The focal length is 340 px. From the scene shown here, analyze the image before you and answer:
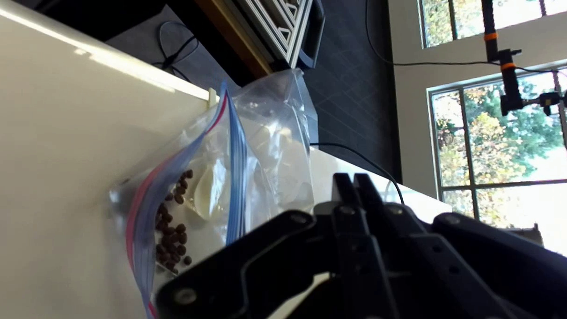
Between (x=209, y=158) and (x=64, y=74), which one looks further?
(x=209, y=158)

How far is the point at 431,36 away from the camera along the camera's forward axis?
436.4cm

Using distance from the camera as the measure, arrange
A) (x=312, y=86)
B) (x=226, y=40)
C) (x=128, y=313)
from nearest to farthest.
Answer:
(x=128, y=313) < (x=226, y=40) < (x=312, y=86)

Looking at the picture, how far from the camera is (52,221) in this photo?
0.236 m

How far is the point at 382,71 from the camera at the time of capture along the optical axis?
4.390 m

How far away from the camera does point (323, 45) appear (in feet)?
9.600

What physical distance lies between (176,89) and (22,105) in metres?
0.136

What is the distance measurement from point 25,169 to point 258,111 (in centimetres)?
21.1

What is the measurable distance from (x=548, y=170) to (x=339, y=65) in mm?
2576

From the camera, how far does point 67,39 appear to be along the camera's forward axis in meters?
0.260

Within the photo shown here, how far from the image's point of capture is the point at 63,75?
0.254m

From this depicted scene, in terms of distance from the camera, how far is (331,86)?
2965mm

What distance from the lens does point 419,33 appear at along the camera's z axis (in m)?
4.348

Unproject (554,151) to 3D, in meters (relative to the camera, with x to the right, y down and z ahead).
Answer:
(2.905, -0.086, 3.665)

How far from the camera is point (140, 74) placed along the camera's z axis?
0.310 meters

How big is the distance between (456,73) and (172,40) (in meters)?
3.796

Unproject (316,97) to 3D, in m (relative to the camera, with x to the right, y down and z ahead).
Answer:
(0.257, -0.484, 2.690)

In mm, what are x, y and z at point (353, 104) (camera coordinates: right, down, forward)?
(683, -541, 3357)

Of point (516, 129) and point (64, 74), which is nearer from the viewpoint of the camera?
point (64, 74)

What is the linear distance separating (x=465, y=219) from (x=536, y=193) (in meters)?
4.485

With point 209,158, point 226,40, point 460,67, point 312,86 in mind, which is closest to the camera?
point 209,158

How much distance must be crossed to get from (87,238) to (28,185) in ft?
0.178
